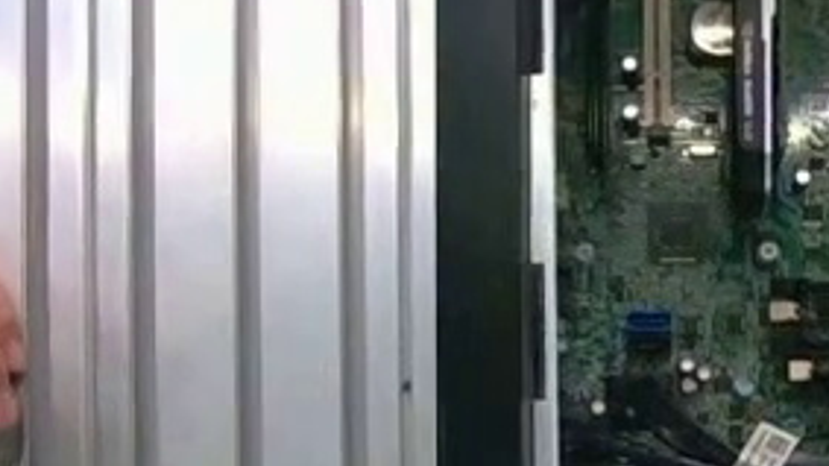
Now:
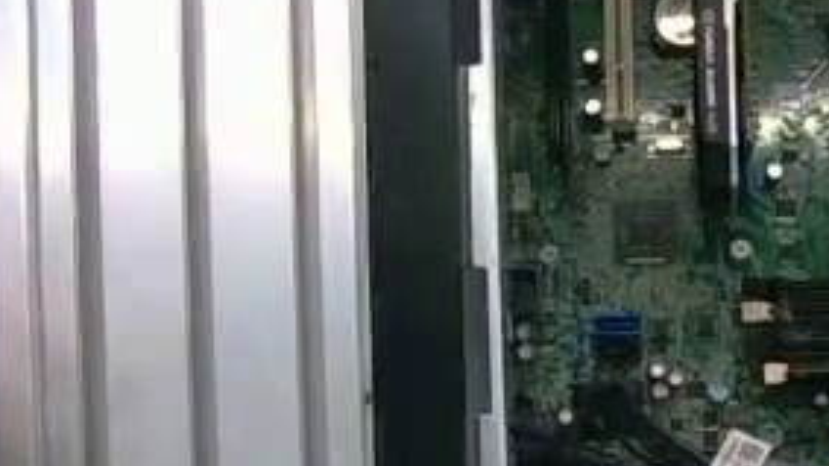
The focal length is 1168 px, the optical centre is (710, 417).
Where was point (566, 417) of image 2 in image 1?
[598, 408]
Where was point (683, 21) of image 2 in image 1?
[719, 32]
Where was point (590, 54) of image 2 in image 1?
[629, 61]
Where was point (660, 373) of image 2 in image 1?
[689, 368]
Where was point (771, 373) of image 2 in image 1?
[796, 370]
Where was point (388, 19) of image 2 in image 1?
[457, 29]
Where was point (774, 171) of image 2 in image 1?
[802, 177]
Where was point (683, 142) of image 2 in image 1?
[716, 147]
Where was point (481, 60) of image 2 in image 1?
[543, 69]
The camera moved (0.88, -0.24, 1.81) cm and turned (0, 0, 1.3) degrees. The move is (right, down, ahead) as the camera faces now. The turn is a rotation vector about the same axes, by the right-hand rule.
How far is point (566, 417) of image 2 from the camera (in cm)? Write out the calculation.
Match in image 1: (598, 408)
Lens distortion: small
With the camera's turn undone = (598, 408) rotated by (0, 0, -1.3) degrees = (598, 411)
Shift in x = 598 - 566 = 32 px
Pixels from centre = 598 - 710 = -112 px
Depth = (focal length · move right - pixels from centre · move ahead) / shift = (1168 · 0.88 - (-112) · 1.81) / 32 = (1027.84 - (-202.72)) / 32 = 1230.56 / 32 = 38.5 cm
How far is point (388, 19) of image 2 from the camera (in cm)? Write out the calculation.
Match in image 1: (457, 29)
Lens distortion: small
With the camera's turn undone = (457, 29) rotated by (0, 0, -1.3) degrees = (448, 35)
Shift in x = 448 - 388 = 60 px
Pixels from centre = 448 - 710 = -262 px
Depth = (focal length · move right - pixels from centre · move ahead) / shift = (1168 · 0.88 - (-262) · 1.81) / 60 = (1027.84 - (-474.22)) / 60 = 1502.06 / 60 = 25.0 cm
